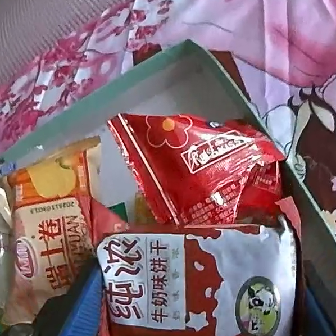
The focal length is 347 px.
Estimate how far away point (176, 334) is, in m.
0.100
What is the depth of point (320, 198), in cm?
17.4
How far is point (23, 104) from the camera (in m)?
0.313
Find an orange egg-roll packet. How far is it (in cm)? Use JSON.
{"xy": [54, 227], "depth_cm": 14.2}
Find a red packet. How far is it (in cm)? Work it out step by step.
Location: (201, 165)
Edge pixels: (130, 169), (279, 172)
Size in the image = sqrt((279 - 130)^2 + (172 - 169)^2) = 149 px
True size: about 6.2 cm
Distance = focal length * true size / size in the image = 347 * 6.2 / 149 = 14.4 cm
